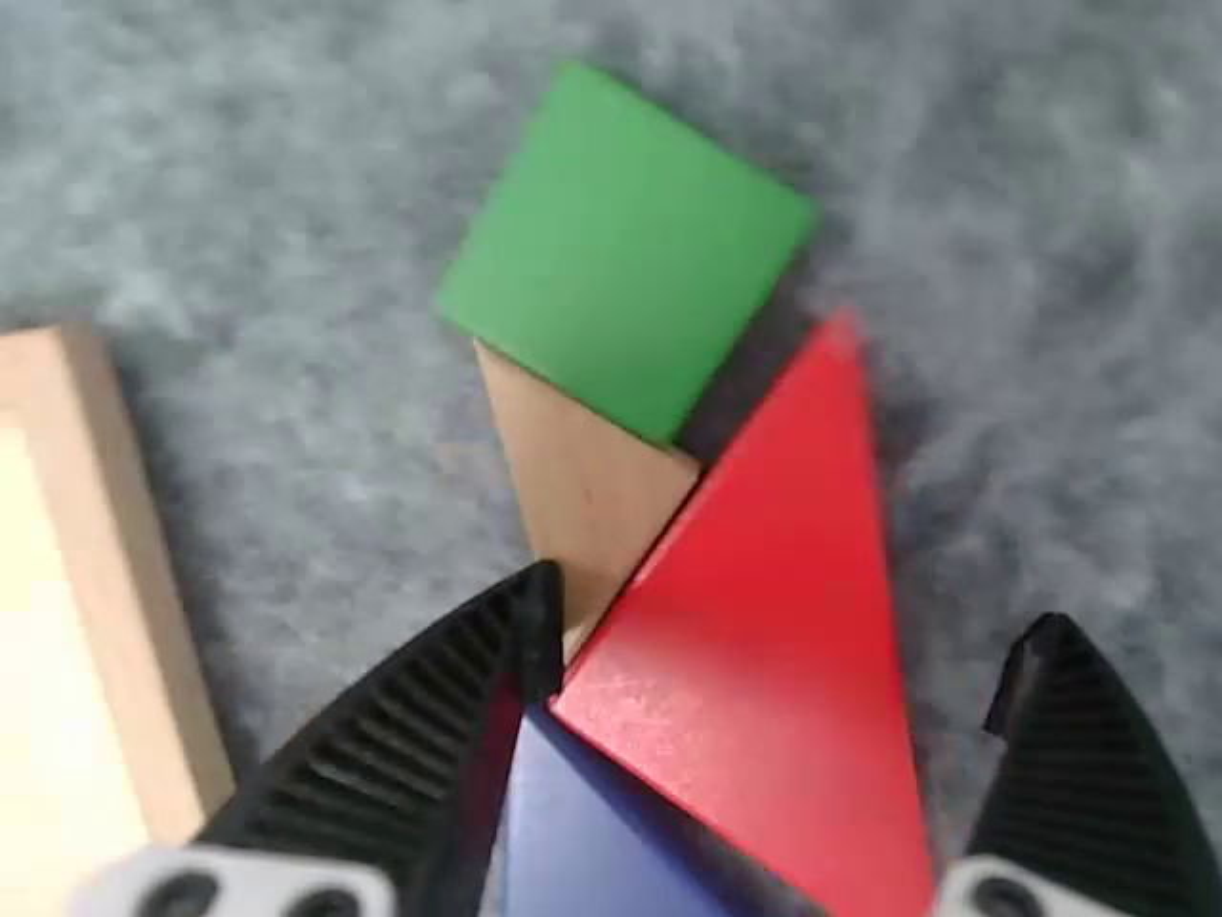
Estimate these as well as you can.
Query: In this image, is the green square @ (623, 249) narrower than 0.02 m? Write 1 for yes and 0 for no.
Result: 0
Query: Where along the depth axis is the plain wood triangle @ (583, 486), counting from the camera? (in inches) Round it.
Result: Maybe 5 in.
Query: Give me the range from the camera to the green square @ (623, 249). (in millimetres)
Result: I'd say 106 mm.
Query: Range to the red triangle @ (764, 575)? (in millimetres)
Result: Roughly 111 mm from the viewpoint.
